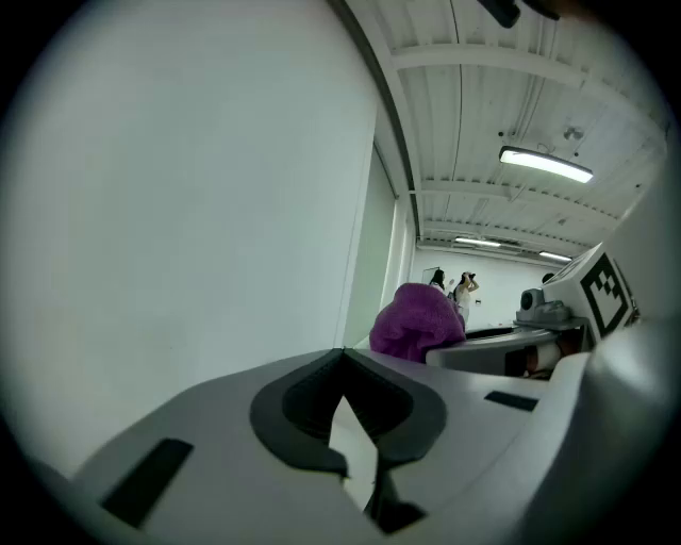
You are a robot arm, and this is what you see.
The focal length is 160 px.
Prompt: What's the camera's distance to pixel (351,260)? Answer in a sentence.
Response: From the viewpoint of this photo, pixel (351,260) is 854 mm away.

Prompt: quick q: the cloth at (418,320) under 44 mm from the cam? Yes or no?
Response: No

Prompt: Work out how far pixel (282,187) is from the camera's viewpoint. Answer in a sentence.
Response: Pixel (282,187) is at a depth of 421 mm.

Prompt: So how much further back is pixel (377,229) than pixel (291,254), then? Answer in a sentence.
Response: Pixel (377,229) is more remote from the camera than pixel (291,254) by 1557 mm.

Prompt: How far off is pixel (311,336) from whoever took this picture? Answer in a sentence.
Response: The camera sees pixel (311,336) at a depth of 631 mm.

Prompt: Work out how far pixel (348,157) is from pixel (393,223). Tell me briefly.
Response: Straight-line distance, pixel (348,157) to pixel (393,223): 2228 mm.

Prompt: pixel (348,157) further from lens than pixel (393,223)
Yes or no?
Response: No

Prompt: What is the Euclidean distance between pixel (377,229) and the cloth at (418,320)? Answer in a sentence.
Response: The direct distance between pixel (377,229) and the cloth at (418,320) works out to 2073 mm.

